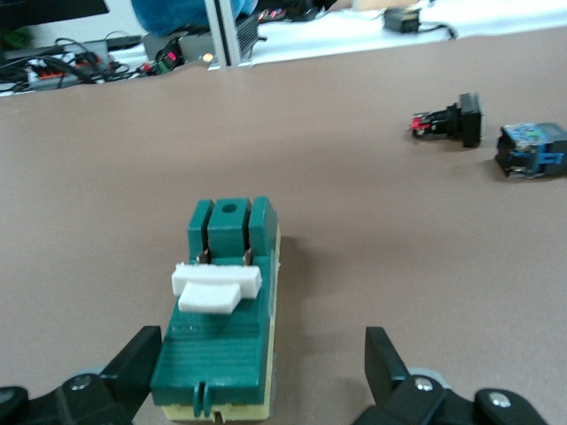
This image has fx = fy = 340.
**If I'm looking through this camera, how far away is the surface at (533, 228), in millimetres?**
217 mm.

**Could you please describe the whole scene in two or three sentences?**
A green device with a white handle-like part and a cream base sits on a plain brownish tabletop, with black gripper fingers reaching in from the two bottom corners. Two small, dark electronic-looking parts rest on the table toward the upper right. In the background there are tangled cables, a blue object and other equipment on a white surface.

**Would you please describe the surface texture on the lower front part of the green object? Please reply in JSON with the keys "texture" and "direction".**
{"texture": "fine parallel ridges", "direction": "horizontal"}

**distance camera the load switch at (221, 328)
Report lengths in millimetres.**
148 mm.

**What distance is the surface at (318, 286) from the camera at, in millimetres?**
199 mm.

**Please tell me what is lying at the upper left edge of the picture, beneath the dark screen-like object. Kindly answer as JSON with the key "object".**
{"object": "tangled black cables"}

**How far is the load switch at (221, 328) to the surface at (441, 374), in millimetres?**
99 mm.

